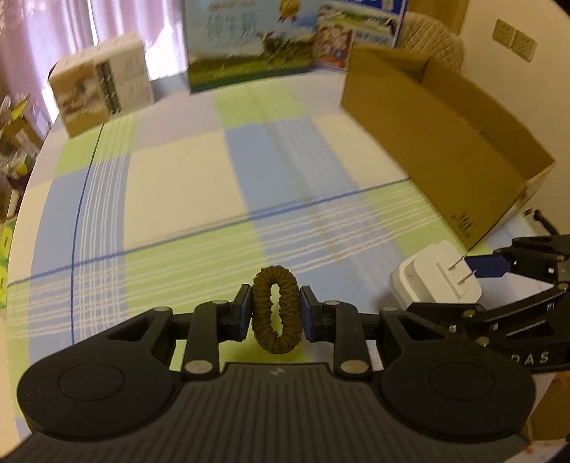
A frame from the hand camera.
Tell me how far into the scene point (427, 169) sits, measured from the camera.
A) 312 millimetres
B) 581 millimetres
A) 312 millimetres
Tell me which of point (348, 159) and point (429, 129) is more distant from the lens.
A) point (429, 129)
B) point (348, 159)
B) point (348, 159)
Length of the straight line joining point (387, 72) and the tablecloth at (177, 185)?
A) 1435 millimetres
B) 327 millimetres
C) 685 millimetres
B) 327 millimetres
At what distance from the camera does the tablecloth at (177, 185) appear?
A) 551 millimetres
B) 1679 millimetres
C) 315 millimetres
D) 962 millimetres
C) 315 millimetres
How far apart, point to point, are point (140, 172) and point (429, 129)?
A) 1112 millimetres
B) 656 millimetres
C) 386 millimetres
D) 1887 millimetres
C) 386 millimetres
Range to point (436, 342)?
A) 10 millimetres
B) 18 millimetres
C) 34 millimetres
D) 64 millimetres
D) 64 millimetres
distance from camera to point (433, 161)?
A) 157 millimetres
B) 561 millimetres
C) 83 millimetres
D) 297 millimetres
D) 297 millimetres
